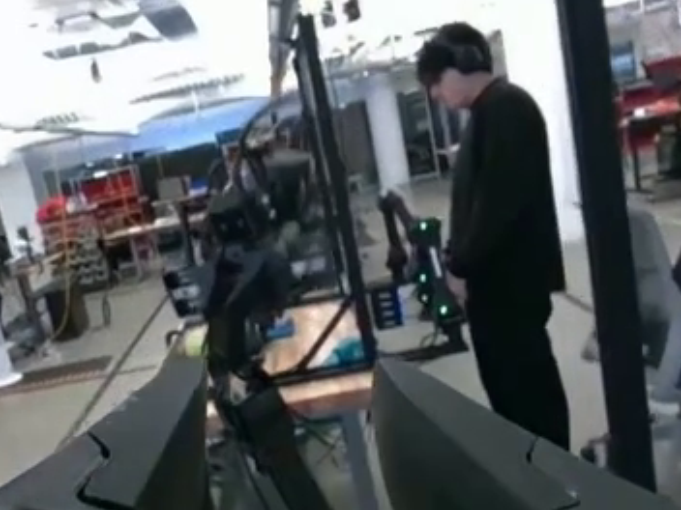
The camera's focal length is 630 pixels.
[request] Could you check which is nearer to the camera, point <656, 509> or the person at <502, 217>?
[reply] point <656, 509>
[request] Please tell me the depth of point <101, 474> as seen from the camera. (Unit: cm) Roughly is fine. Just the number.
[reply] 6
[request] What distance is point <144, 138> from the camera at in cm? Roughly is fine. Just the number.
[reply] 566
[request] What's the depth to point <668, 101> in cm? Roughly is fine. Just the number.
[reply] 542
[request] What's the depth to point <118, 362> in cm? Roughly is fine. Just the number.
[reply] 515
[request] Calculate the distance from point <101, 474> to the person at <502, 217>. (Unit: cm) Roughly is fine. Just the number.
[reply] 191
